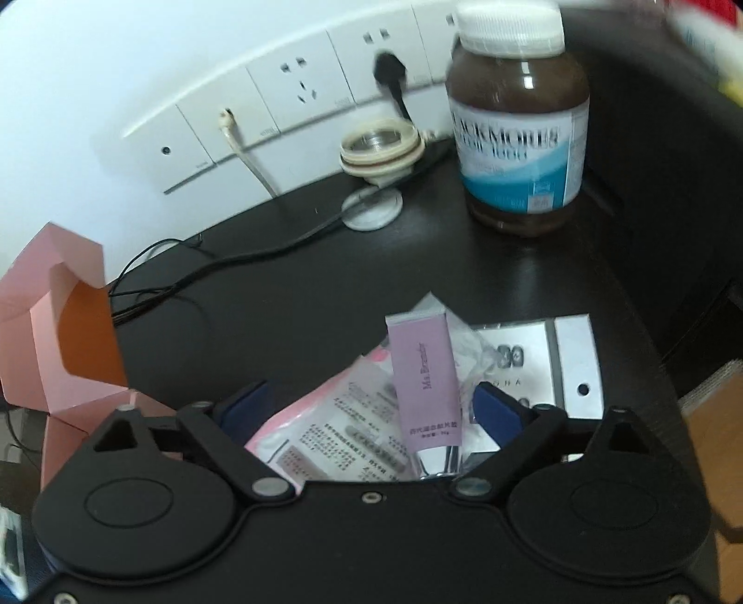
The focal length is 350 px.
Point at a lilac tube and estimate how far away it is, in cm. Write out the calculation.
Pixel: (425, 386)
Opposite edges: (397, 398), (458, 388)
Apparent size = sqrt((458 - 397)**2 + (398 - 388)**2) = 62 px
True size ~ 3.4 cm
Depth = focal length * true size / apparent size = 350 * 3.4 / 62 = 19.2 cm
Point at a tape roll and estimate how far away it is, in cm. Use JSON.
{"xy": [379, 149], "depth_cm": 30.2}
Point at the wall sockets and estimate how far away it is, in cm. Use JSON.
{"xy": [288, 102], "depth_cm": 30.2}
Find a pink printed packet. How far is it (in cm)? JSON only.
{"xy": [325, 432], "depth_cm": 18.6}
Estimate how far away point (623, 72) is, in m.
0.15
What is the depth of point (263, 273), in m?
0.31
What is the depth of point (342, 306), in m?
0.26
